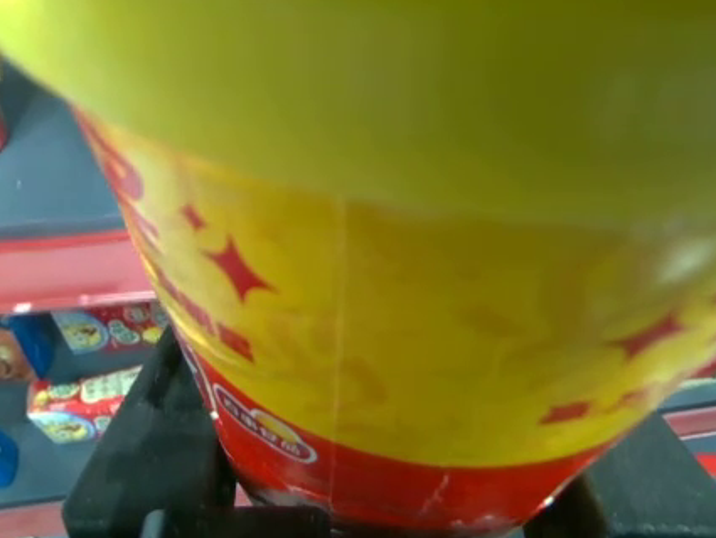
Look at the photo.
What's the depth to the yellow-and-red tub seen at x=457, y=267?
about 3.9 cm

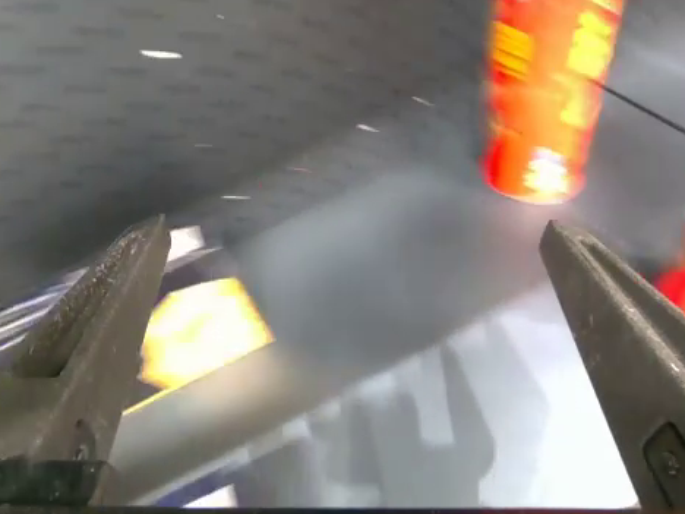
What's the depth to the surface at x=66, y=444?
about 7.2 cm

